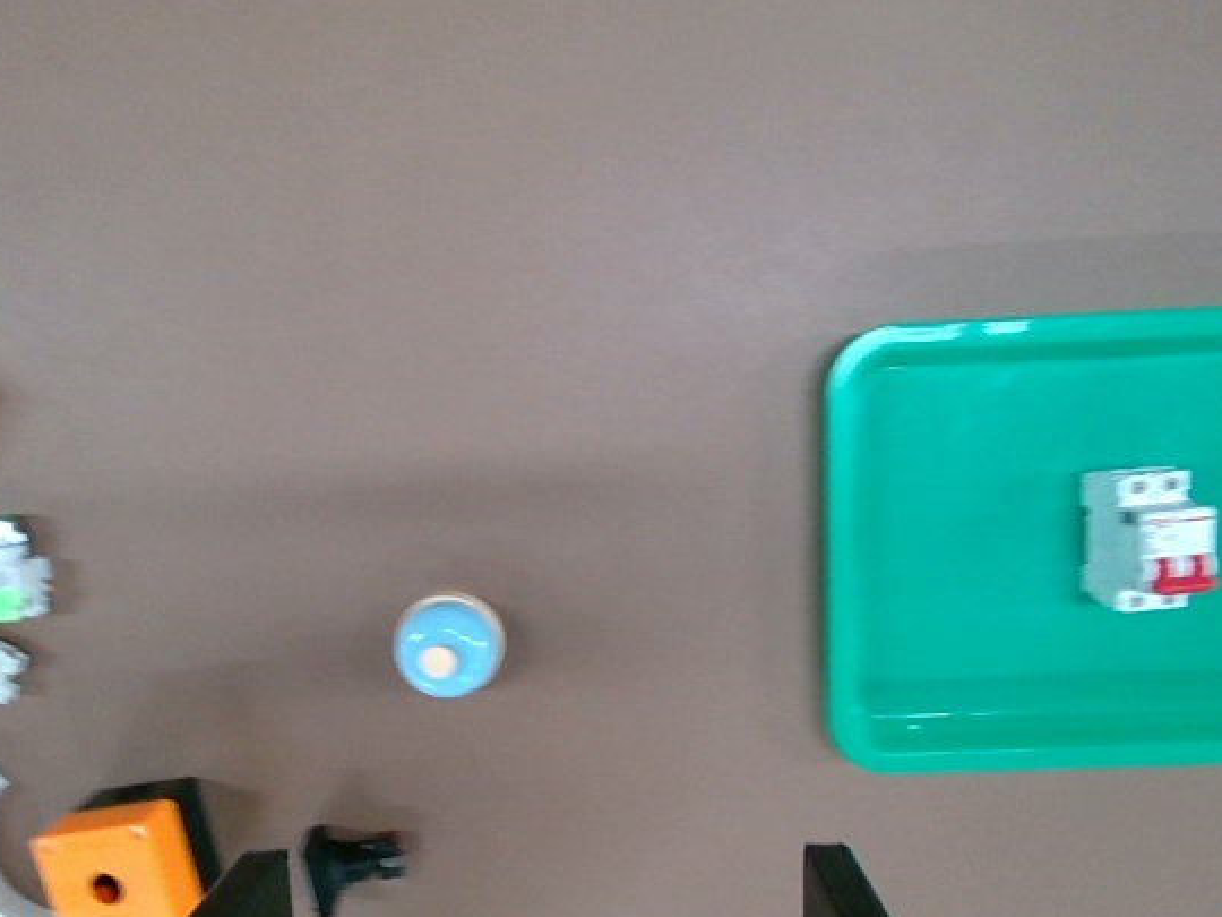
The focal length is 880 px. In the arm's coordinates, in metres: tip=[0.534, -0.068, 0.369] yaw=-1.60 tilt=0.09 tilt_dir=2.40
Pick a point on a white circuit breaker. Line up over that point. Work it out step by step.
White circuit breaker: pixel (1150, 540)
Spot straight below the gripper: (618, 528)
Gap right in the image ~ 0.281 m
Gap up in the image ~ 0.005 m
Image right, in the arm's axes = (cos(yaw), sin(yaw)) = (cos(-1.60), sin(-1.60)) = (-0.029, -1.000)
Image up, in the arm's axes = (-sin(yaw), cos(yaw)) = (1.000, -0.029)
Move = gap right * image right + gap up * image up = 0.281 * (-0.029, -1.000) + 0.005 * (1.000, -0.029) = (-0.003, -0.281) m
New position = tip + move = (0.534, -0.068) + (-0.003, -0.281) = (0.531, -0.349) m
Distance to move = sqrt((-0.003)**2 + (-0.281)**2) = 0.281 m
Lined up already (within 0.02 m)? 0.281 >= 0.02, so no
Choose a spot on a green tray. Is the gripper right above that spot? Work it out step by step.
Green tray: pixel (974, 660)
Spot straight below the gripper: (618, 528)
Gap right in the image ~ 0.220 m
Gap up in the image ~ -0.083 m
Image right, in the arm's axes = (cos(yaw), sin(yaw)) = (cos(-1.60), sin(-1.60)) = (-0.029, -1.000)
Image up, in the arm's axes = (-sin(yaw), cos(yaw)) = (1.000, -0.029)
Move = gap right * image right + gap up * image up = 0.220 * (-0.029, -1.000) + (-0.083) * (1.000, -0.029) = (-0.089, -0.218) m
New position = tip + move = (0.534, -0.068) + (-0.089, -0.218) = (0.445, -0.286) m
Distance to move = sqrt((-0.089)**2 + (-0.218)**2) = 0.235 m
Lined up (within 0.02 m)? 0.235 >= 0.02, so no
